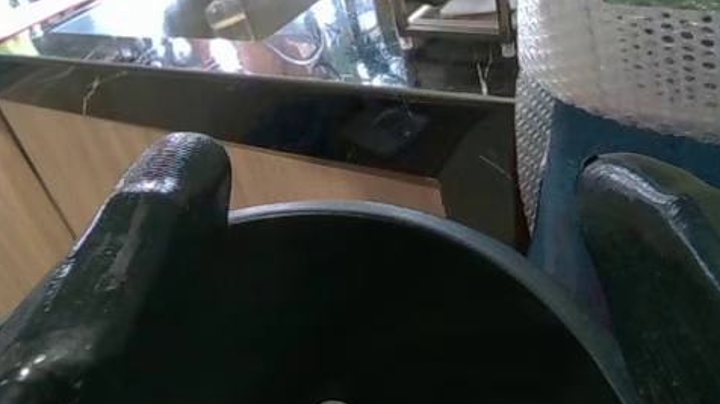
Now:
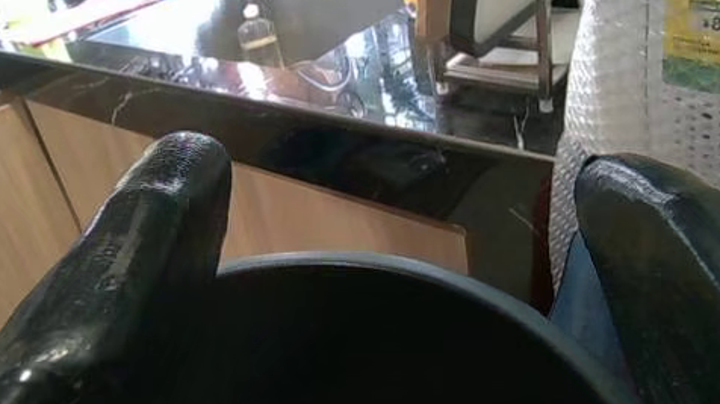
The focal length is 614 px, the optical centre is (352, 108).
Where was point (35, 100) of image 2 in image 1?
[5, 99]
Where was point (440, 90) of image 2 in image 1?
[405, 45]
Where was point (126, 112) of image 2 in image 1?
[96, 100]
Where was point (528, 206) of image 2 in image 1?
[499, 153]
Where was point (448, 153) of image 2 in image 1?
[414, 106]
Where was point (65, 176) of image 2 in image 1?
[44, 172]
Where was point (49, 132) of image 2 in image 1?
[22, 129]
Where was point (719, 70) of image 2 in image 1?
out of view
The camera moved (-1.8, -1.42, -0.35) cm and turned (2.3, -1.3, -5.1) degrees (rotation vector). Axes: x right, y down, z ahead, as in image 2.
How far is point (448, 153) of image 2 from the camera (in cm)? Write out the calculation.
Same point in image 1: (414, 106)
Lens distortion: small
Without the rotation = (414, 106) rotated by (-2.3, 1.3, 5.1) degrees = (427, 137)
Disparity in x = 427 - 448 = -21 px
Pixels from centre = 427 - 352 = 75 px
Depth = (focal length * move right - pixels from centre * move ahead) / disparity = (614 * (-1.8) - 75 * (-0.35)) / (-21) = (-1105.2 - (-26.25)) / (-21) = -1078.95 / (-21) = 51.4 cm
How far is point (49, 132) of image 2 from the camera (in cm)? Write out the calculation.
Same point in image 1: (22, 129)
Lens distortion: small
Without the rotation = (22, 129) rotated by (-2.3, 1.3, 5.1) degrees = (38, 125)
Disparity in x = 38 - 49 = -11 px
Pixels from centre = 38 - 352 = -314 px
Depth = (focal length * move right - pixels from centre * move ahead) / disparity = (614 * (-1.8) - (-314) * (-0.35)) / (-11) = (-1105.2 - 109.9) / (-11) = -1215.1 / (-11) = 110.5 cm
